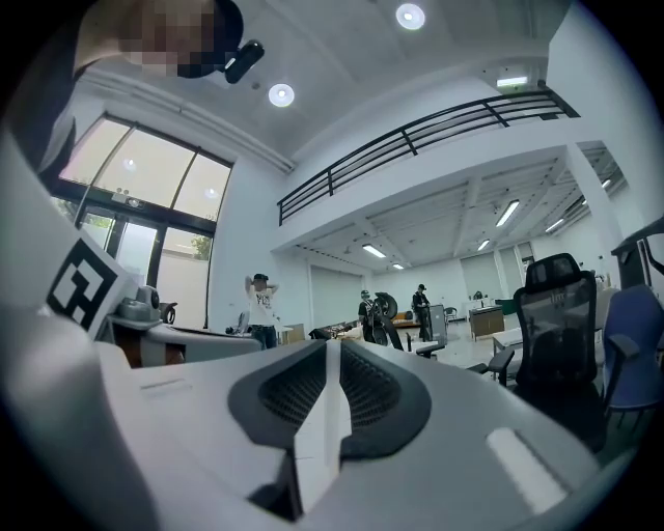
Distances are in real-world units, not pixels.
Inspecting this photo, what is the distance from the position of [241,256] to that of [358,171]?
262.0 cm

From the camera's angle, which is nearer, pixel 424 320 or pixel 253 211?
pixel 253 211

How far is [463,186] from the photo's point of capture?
182.3 cm

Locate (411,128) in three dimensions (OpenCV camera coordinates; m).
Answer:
(1.223, -2.140, 1.865)

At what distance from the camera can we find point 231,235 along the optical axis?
266.1 centimetres

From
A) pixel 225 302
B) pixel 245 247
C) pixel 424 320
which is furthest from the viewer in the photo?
pixel 424 320

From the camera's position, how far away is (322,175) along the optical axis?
9.492ft

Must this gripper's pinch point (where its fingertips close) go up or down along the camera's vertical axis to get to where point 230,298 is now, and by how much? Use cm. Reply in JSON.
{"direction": "down", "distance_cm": 56.0}

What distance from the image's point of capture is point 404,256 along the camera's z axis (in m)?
4.946

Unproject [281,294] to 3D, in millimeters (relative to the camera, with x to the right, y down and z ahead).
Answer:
(-1125, 664, 3242)

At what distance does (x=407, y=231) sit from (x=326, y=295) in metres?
2.718

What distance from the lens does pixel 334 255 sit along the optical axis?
4740 millimetres

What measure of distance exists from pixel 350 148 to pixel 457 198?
2.163m

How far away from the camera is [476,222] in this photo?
9.205 feet

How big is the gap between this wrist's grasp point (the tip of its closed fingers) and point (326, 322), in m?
4.361

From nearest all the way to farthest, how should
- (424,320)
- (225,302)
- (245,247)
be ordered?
(225,302)
(245,247)
(424,320)

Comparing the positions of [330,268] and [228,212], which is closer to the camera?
[228,212]

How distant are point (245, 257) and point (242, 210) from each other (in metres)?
1.032

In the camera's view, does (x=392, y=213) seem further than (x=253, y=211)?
No

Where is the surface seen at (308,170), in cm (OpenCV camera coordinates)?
(-59.1, -216.9, 332.6)

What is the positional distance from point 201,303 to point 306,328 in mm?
2274

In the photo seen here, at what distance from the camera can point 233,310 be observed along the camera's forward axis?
2.414 meters

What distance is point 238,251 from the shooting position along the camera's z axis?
8.871ft

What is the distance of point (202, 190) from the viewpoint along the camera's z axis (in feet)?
8.371

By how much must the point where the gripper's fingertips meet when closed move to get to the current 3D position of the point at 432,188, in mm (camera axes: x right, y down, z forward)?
(1237, -995, 1561)

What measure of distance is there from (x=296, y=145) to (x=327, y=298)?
417.8 cm

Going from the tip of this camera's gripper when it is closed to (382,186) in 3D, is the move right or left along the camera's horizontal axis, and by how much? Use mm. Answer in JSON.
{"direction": "right", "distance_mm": 641}
